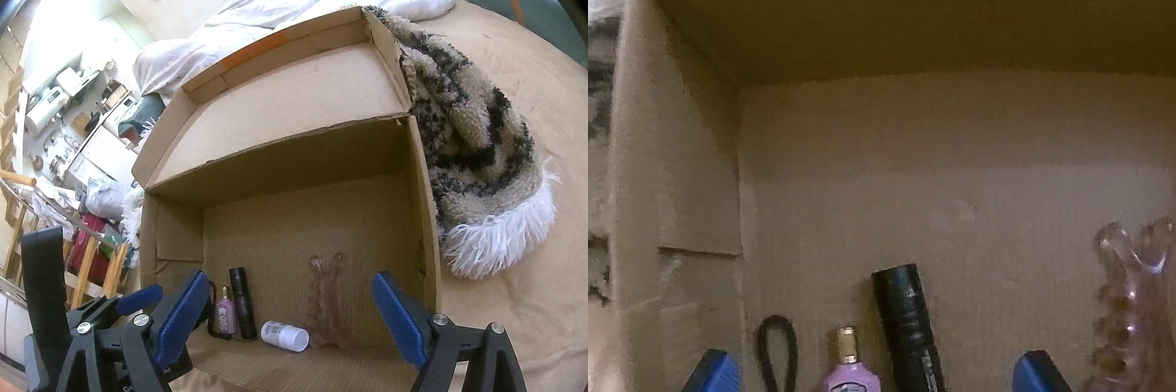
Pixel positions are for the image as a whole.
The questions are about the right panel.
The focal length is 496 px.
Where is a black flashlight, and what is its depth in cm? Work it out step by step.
Pixel: (918, 370)
Endpoints: (892, 374), (939, 362)
Apparent span = sqrt((939 - 892)^2 + (374 - 362)^2) = 49 px
True span: about 2.0 cm
Depth = focal length * true span / apparent span = 496 * 2.0 / 49 = 20.2 cm
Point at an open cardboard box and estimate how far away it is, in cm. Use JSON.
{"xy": [673, 193], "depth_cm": 15.0}
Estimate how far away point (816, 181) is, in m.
0.22
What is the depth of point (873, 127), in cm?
21.7
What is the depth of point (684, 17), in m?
0.15
